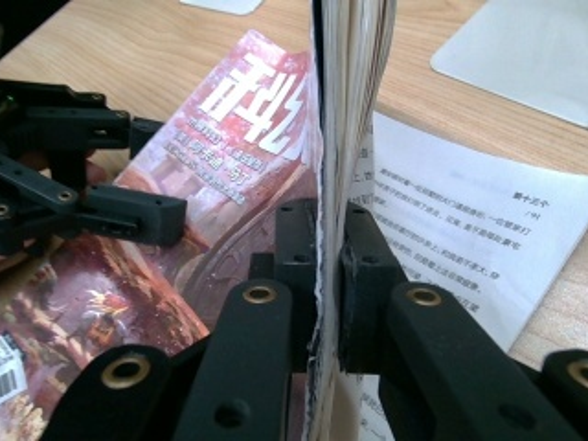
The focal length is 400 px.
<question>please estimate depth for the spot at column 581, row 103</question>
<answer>roughly 17 cm</answer>
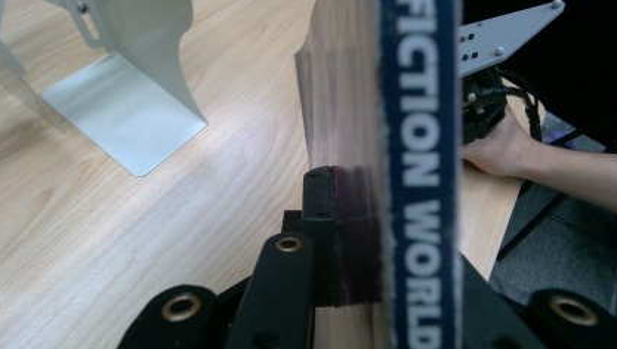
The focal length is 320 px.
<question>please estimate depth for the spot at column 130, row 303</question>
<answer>roughly 24 cm</answer>
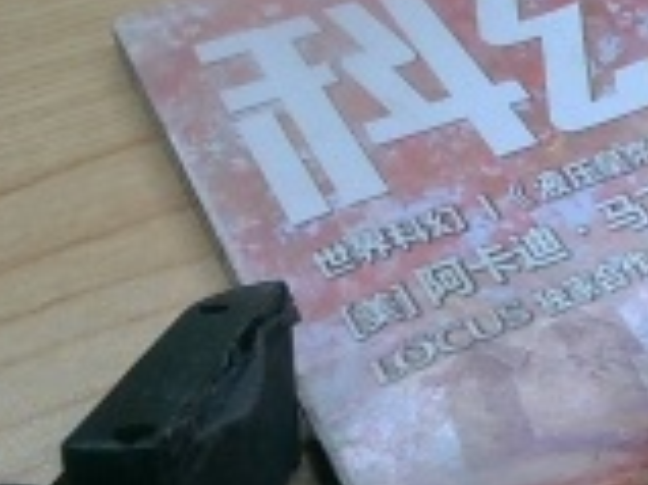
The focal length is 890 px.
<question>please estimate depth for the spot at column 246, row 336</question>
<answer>roughly 8 cm</answer>
